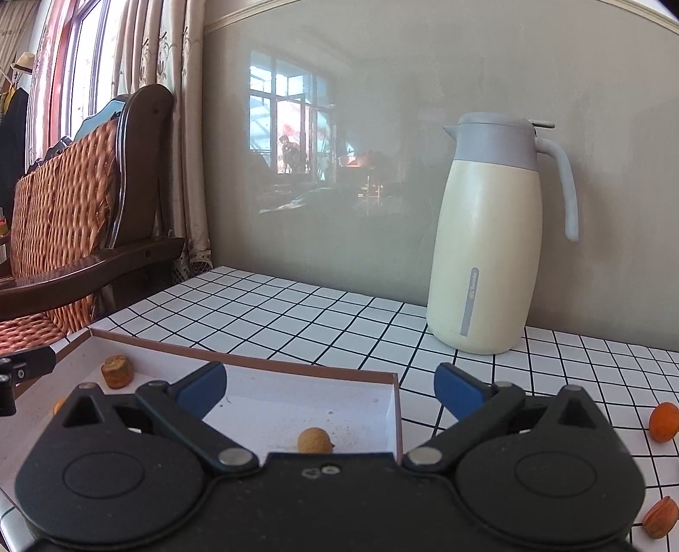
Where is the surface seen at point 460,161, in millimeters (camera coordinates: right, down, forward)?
(137, -130, 332)

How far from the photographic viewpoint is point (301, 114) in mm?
525

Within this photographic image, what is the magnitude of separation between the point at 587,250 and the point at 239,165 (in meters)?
0.646

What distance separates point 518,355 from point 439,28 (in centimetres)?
49.2

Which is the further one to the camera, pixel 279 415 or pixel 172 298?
pixel 172 298

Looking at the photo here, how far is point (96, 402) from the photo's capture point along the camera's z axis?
0.206 ft

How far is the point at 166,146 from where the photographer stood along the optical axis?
592 millimetres

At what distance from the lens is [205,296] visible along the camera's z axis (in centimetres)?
50.4

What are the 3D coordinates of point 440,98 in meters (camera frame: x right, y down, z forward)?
(0.154, -0.270, 0.419)

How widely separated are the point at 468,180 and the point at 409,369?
8.51 inches

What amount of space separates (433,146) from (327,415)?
15.73 inches

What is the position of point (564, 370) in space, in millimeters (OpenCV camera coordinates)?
(276, 112, 312)

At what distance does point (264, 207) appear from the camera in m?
0.614

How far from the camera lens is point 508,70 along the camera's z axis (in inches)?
14.09

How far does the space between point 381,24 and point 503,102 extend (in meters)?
0.236

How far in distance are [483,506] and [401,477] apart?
17 millimetres

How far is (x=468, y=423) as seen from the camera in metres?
0.067

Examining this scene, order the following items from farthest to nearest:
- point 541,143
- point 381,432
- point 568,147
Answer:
1. point 568,147
2. point 541,143
3. point 381,432

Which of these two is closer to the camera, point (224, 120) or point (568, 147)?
point (568, 147)

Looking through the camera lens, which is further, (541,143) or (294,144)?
(294,144)

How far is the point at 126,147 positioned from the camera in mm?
497

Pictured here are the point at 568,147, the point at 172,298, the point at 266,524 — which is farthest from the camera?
the point at 172,298

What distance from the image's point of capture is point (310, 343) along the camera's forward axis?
0.385m
